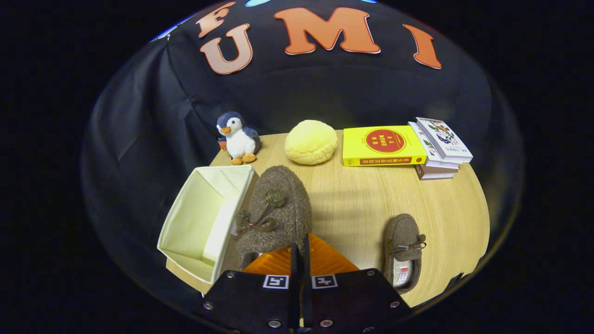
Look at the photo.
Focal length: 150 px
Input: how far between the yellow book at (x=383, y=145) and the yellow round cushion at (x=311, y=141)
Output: Approximately 230 mm
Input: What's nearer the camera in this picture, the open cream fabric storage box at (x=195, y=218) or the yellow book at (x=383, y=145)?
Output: The open cream fabric storage box
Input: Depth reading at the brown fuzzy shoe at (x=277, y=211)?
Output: Approximately 136 mm
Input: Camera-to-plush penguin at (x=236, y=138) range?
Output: Approximately 510 mm
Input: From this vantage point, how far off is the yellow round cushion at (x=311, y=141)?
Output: Approximately 425 mm
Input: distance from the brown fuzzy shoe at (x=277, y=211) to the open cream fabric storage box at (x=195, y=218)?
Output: Approximately 342 mm
